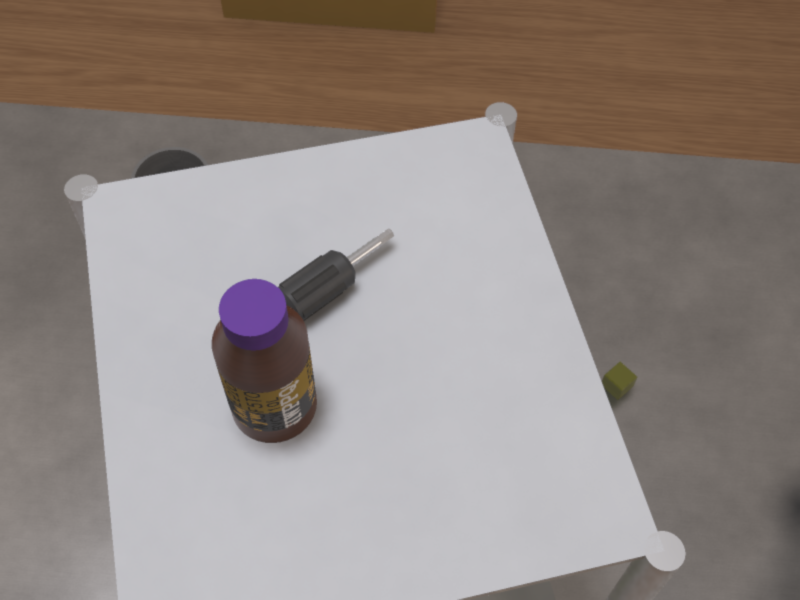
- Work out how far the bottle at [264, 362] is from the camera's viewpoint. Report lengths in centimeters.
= 46.2
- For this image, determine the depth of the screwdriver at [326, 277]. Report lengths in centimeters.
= 55.2
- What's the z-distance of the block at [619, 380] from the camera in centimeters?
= 83.9
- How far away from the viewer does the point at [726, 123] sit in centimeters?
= 213.1
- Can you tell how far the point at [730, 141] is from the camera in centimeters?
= 210.6
